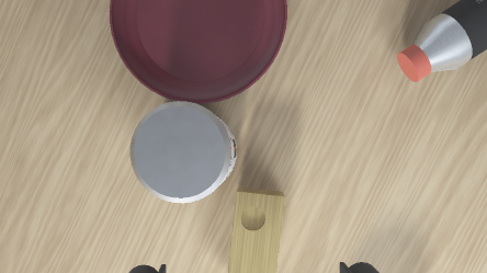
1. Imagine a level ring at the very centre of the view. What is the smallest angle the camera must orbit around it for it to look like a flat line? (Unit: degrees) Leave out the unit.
88
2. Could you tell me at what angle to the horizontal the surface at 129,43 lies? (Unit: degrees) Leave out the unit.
22
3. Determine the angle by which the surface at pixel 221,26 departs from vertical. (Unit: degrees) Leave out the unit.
90
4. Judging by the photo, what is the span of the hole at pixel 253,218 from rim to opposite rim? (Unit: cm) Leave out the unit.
2.1
